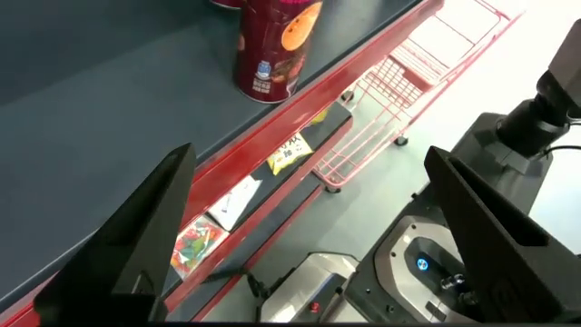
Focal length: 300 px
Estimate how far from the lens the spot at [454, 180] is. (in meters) around 0.108 m
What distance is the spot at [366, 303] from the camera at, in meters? around 0.380 m
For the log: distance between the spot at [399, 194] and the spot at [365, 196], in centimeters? around 19.9 cm
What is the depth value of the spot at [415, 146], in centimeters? around 166.6 cm
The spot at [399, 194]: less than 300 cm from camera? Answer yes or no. yes
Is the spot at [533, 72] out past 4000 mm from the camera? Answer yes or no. no
